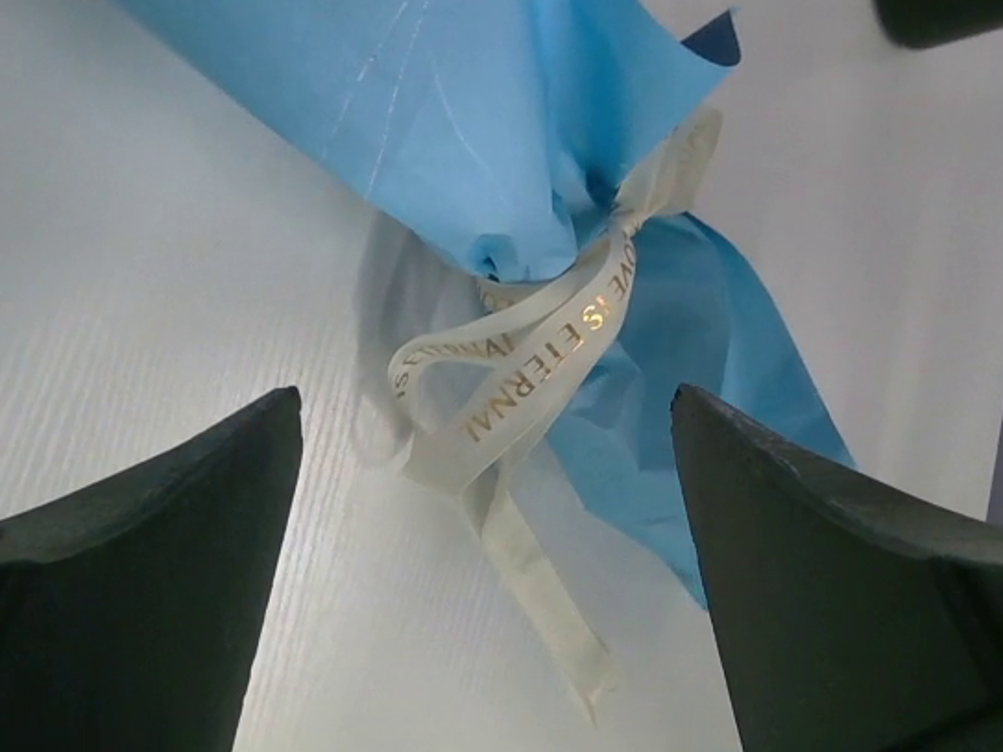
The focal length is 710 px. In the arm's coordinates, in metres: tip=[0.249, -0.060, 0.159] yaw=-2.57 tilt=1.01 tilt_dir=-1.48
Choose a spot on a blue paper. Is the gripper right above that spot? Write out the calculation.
Blue paper: at (464, 63)
Spot straight below the gripper: (271, 353)
Gap right in the image ≈ 0.022 m
Gap up in the image ≈ 0.086 m
Image right, in the arm's axes = (cos(yaw), sin(yaw)) = (cos(-2.57), sin(-2.57)) = (-0.841, -0.541)
Image up, in the arm's axes = (-sin(yaw), cos(yaw)) = (0.541, -0.841)
Move = gap right × image right + gap up × image up = 0.022 × (-0.841, -0.541) + 0.086 × (0.541, -0.841) = (0.028, -0.084) m
Target = tip + move = (0.249, -0.060) + (0.028, -0.084) = (0.277, -0.144) m
Distance to move = √(0.028² + (-0.084)²) = 0.089 m
Lined up (within 0.02 m)? 0.089 ≥ 0.02, so no
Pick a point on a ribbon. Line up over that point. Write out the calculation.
Ribbon: at (543, 337)
Spot straight below the gripper: (271, 353)
Gap right in the image ≈ 0.078 m
Gap up in the image ≈ 0.005 m
Image right, in the arm's axes = (cos(yaw), sin(yaw)) = (cos(-2.57), sin(-2.57)) = (-0.841, -0.541)
Image up, in the arm's axes = (-sin(yaw), cos(yaw)) = (0.541, -0.841)
Move = gap right × image right + gap up × image up = 0.078 × (-0.841, -0.541) + 0.005 × (0.541, -0.841) = (-0.063, -0.046) m
Target = tip + move = (0.249, -0.060) + (-0.063, -0.046) = (0.186, -0.106) m
Distance to move = √((-0.063)² + (-0.046)²) = 0.078 m
Lined up already (within 0.02 m)? 0.078 ≥ 0.02, so no
